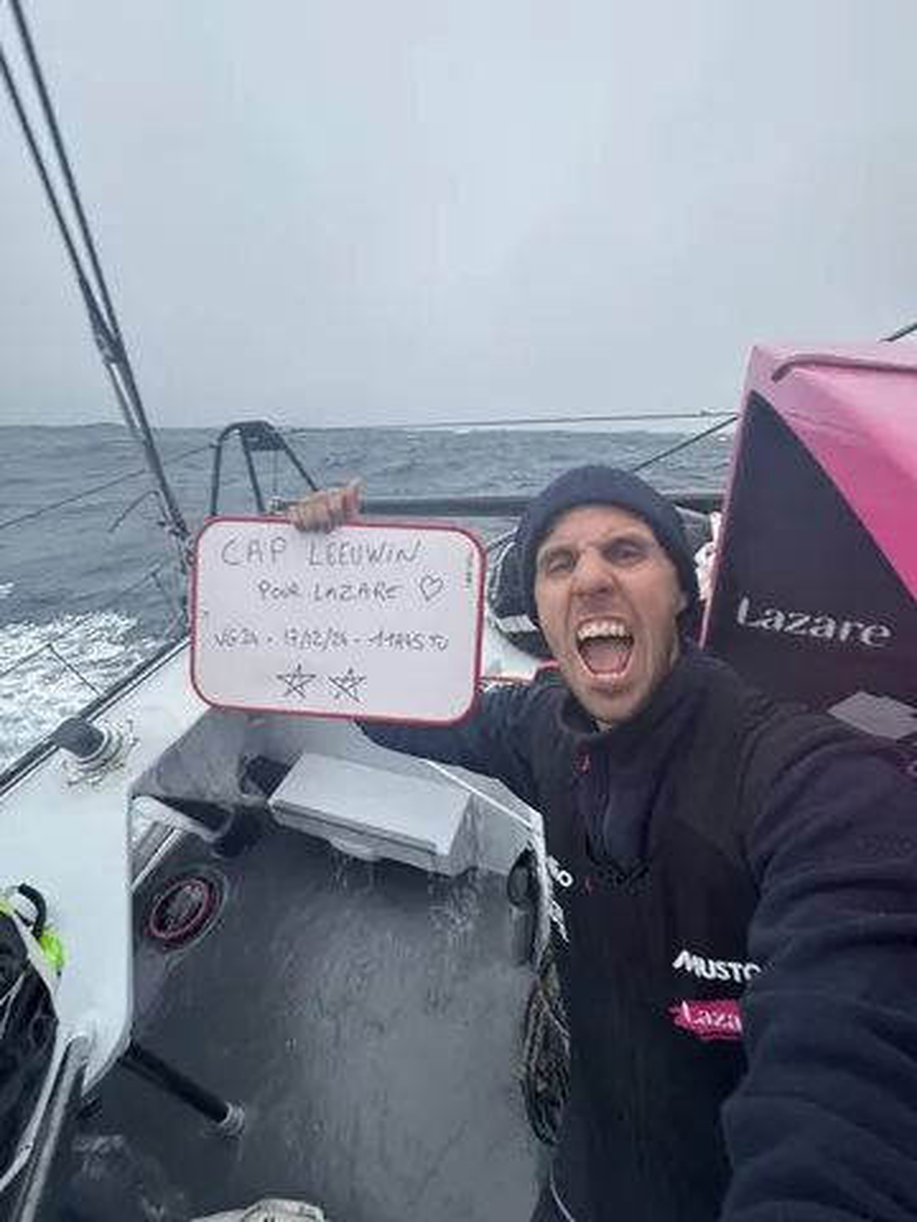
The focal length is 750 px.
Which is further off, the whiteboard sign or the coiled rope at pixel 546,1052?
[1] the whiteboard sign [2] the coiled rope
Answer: [2]
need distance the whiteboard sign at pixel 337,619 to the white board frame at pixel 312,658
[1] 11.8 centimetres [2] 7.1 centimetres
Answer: [2]
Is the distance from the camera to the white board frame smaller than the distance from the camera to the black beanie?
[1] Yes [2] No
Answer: [2]
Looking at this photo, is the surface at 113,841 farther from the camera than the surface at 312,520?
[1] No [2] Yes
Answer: [2]
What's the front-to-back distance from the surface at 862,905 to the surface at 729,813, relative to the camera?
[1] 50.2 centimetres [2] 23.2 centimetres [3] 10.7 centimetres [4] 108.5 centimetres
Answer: [3]
